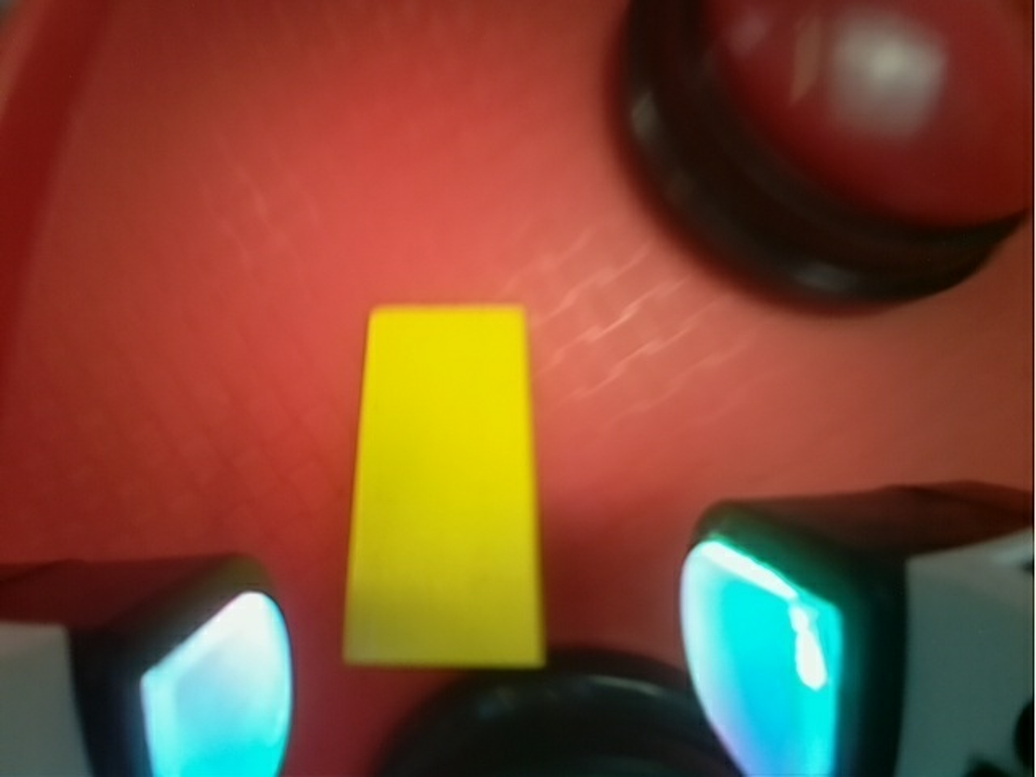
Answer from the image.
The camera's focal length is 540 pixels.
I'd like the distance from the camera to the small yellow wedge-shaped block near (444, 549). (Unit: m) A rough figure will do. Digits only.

0.08

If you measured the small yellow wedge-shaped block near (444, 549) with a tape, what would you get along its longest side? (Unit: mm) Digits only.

58

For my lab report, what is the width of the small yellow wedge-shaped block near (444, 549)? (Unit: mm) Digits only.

29

